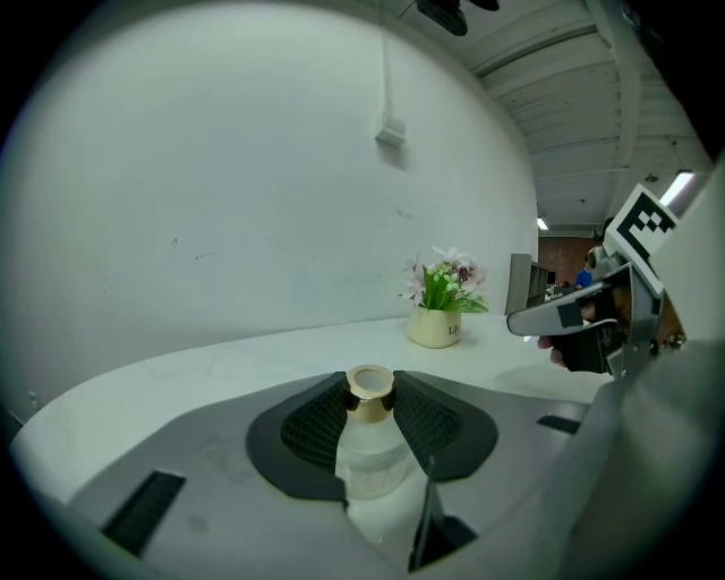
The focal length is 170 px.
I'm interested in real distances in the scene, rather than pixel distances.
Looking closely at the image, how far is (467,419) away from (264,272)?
39.4cm

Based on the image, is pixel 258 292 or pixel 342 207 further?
pixel 342 207

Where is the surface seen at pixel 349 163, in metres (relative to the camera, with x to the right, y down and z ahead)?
(-0.041, -0.326, 0.381)

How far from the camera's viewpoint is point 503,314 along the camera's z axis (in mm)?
929

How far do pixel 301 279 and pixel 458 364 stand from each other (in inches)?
14.05

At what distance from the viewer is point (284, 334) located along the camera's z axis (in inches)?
13.63

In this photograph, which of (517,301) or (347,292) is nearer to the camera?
(347,292)

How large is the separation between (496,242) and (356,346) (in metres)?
0.928

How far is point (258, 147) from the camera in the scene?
0.281 m

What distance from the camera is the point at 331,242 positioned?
394 millimetres

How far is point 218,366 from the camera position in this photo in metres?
0.207

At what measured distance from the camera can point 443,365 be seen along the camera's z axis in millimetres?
255

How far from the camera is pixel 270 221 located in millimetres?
326

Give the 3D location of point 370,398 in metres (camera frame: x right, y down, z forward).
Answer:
(0.003, 0.059, 0.084)

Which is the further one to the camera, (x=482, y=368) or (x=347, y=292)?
(x=347, y=292)

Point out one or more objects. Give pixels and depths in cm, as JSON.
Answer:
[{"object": "gold cap", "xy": [370, 387], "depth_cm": 9.1}]

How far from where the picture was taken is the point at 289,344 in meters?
0.307

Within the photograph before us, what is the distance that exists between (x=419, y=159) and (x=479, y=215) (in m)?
0.407
